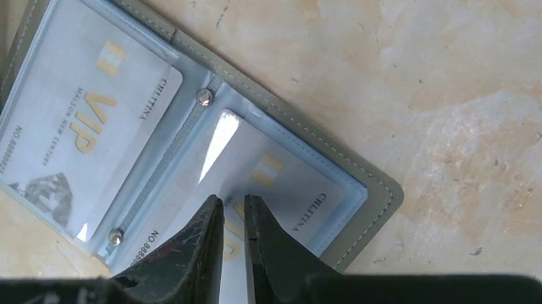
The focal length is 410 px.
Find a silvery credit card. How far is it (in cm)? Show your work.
Position in the image: (96, 92)
Opposite edges: (17, 83), (139, 154)
Apparent span = sqrt((139 - 17)^2 + (154 - 83)^2) = 141 px
Physical span: about 5.8 cm
Depth = focal length * physical span / apparent span = 410 * 5.8 / 141 = 16.9 cm
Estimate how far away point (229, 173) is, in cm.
15.4
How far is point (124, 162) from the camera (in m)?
0.162
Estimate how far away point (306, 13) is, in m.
0.142
